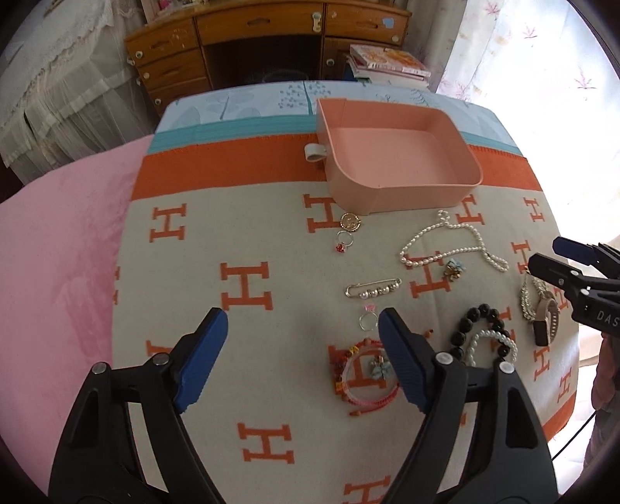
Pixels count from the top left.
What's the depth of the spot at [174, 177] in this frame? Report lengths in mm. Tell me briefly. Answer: Relative to the camera, the spot at [174, 177] sits at a depth of 255mm.
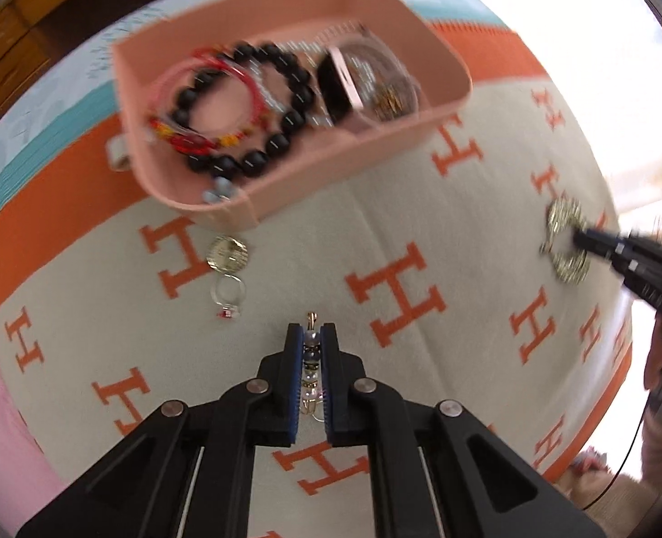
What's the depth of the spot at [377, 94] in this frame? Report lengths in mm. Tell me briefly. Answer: Relative to the camera, the spot at [377, 94] sits at a depth of 137mm.
